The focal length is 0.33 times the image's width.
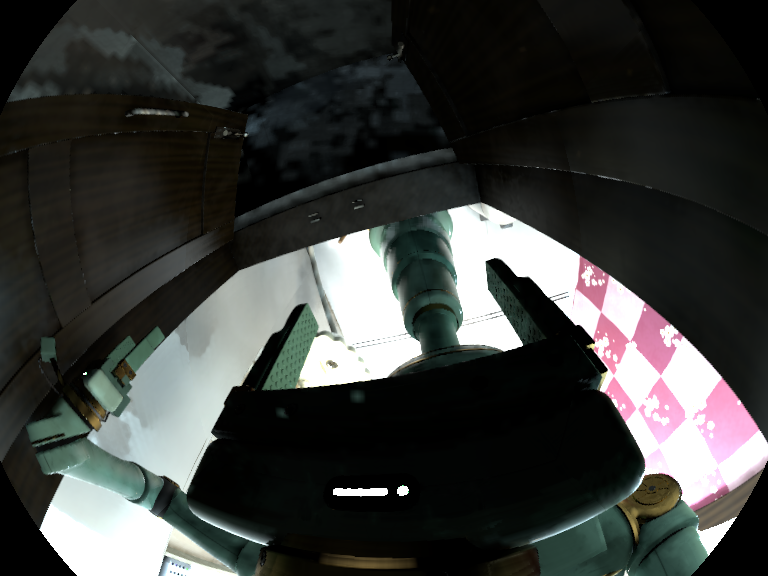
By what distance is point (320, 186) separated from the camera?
654 mm

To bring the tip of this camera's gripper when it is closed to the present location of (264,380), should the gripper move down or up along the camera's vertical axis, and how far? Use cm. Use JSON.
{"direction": "down", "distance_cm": 3.5}

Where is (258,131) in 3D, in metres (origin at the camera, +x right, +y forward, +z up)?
(-0.808, 1.278, 1.007)

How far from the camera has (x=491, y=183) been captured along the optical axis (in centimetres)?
49.1

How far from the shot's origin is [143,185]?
10.67 inches

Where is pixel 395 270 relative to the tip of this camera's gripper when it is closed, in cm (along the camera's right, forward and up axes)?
(3.2, 72.7, 6.6)

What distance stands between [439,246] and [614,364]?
1.570m

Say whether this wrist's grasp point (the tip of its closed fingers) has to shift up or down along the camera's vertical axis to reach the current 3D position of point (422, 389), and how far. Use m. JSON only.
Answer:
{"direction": "down", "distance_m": 0.020}

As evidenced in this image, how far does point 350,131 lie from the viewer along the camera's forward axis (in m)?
1.300

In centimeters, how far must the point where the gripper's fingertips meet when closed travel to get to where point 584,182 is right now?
24.7

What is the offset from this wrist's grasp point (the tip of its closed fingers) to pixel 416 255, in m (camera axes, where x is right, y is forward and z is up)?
(0.102, 0.694, 0.115)

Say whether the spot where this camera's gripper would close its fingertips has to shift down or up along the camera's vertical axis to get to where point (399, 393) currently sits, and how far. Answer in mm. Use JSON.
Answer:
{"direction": "down", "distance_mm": 21}

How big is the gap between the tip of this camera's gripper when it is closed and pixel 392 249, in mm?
883

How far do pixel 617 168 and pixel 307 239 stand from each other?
671 mm

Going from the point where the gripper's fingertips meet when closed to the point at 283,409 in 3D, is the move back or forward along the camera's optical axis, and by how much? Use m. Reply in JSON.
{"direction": "back", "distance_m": 0.090}

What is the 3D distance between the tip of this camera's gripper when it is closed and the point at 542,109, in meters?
0.230

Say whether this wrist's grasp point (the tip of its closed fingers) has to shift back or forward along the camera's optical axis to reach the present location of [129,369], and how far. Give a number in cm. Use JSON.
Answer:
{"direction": "forward", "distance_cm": 2.4}

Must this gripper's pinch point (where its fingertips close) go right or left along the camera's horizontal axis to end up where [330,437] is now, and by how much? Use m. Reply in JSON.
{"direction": "left", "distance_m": 0.020}

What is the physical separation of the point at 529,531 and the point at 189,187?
0.637 m

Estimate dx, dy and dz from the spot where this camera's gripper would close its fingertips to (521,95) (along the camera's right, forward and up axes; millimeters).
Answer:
(136, 32, 207)
